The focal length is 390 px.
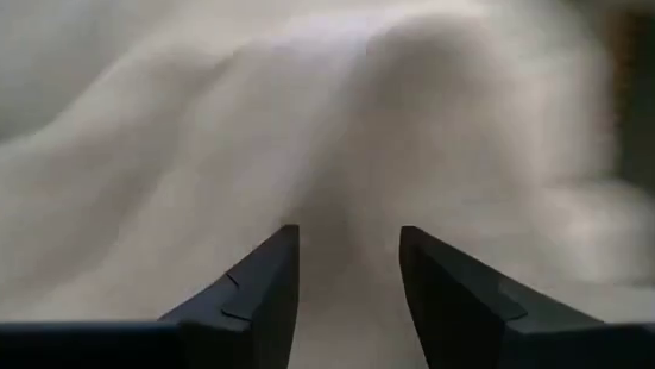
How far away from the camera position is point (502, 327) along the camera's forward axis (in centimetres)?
6.0

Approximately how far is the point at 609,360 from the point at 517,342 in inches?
0.62

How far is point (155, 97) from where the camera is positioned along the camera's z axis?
16.3 cm

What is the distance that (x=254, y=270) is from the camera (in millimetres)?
76

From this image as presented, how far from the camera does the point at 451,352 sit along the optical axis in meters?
0.077

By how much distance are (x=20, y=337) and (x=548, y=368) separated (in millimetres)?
59

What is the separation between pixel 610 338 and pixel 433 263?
0.042 metres

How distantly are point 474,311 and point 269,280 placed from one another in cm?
3.7

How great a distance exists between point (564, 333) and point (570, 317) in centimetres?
1.6

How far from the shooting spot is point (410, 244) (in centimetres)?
9.6

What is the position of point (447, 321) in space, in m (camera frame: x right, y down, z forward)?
(0.024, 0.027, 0.078)

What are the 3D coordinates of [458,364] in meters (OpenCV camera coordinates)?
(0.025, 0.034, 0.075)

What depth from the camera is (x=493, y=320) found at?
6.2 centimetres

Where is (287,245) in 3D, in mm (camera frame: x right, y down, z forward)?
(-9, 14, 89)

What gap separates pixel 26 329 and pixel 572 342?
0.058 m

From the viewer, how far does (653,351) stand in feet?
0.121

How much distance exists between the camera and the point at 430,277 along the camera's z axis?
0.278ft

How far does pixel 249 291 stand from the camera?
67 mm
